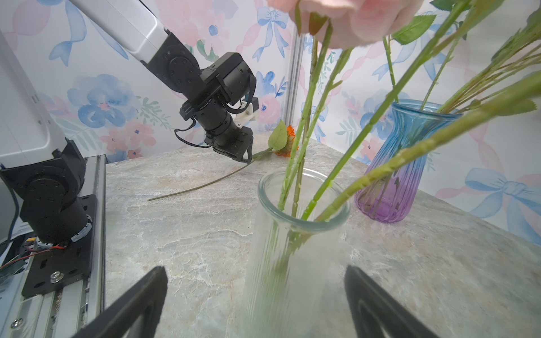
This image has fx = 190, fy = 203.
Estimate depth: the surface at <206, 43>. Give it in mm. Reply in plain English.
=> The surface at <206, 43> appears at a camera distance of 598 mm.
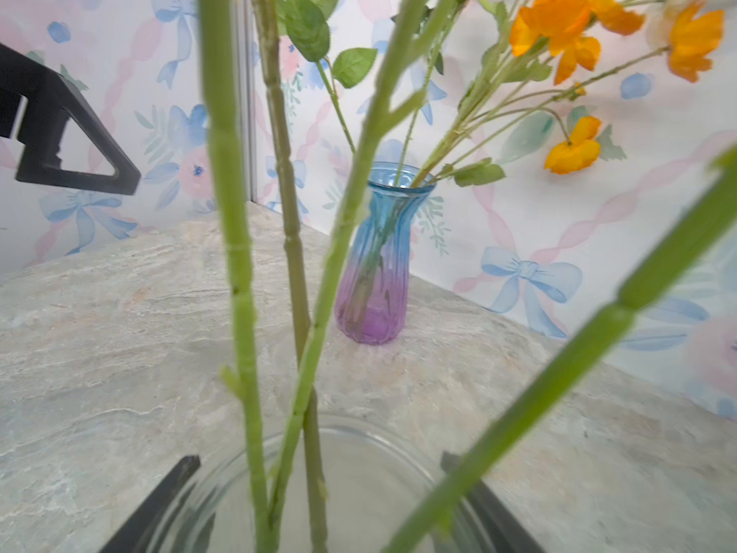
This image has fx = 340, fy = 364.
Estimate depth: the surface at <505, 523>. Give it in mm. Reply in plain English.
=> The surface at <505, 523> appears at a camera distance of 71 mm.
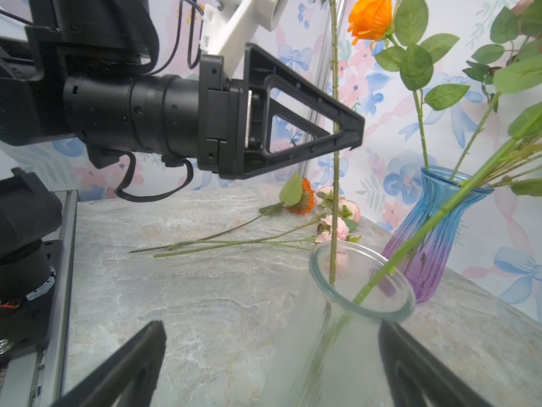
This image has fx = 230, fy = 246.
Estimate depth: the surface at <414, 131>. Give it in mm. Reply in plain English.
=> The surface at <414, 131> appears at a camera distance of 613 mm.
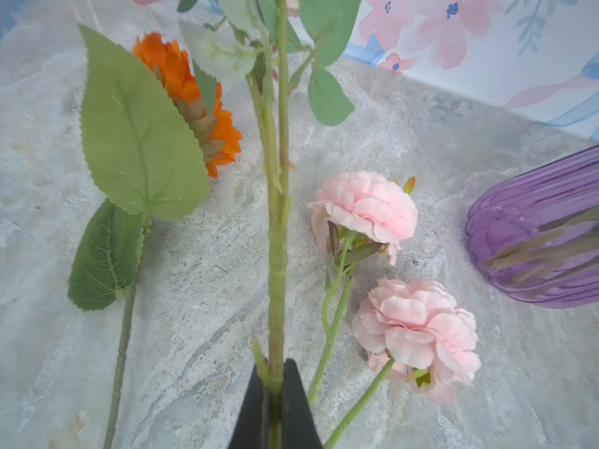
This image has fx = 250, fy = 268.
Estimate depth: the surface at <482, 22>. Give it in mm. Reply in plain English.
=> The surface at <482, 22> appears at a camera distance of 307 mm.
